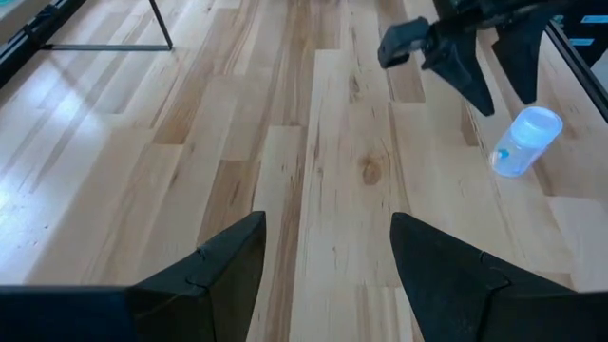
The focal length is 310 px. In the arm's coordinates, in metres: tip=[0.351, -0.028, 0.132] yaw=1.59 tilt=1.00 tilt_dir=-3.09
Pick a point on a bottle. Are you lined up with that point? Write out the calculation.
Bottle: at (533, 132)
Spot straight below the gripper: (330, 317)
Error right in the picture ~ 0.167 m
Error up in the picture ~ 0.123 m
Picture right, in the arm's axes = (cos(yaw), sin(yaw)) = (cos(1.59), sin(1.59)) = (-0.019, 1.000)
Picture up, in the arm's axes = (-sin(yaw), cos(yaw)) = (-1.000, -0.019)
Move = error right * picture right + error up * picture up = 0.167 * (-0.019, 1.000) + 0.123 * (-1.000, -0.019) = (-0.126, 0.165) m
New position = tip + move = (0.351, -0.028) + (-0.126, 0.165) = (0.225, 0.137) m
Length of the move = sqrt((-0.126)**2 + 0.165**2) = 0.208 m
Lined up (within 0.02 m)? 0.208 >= 0.02, so no
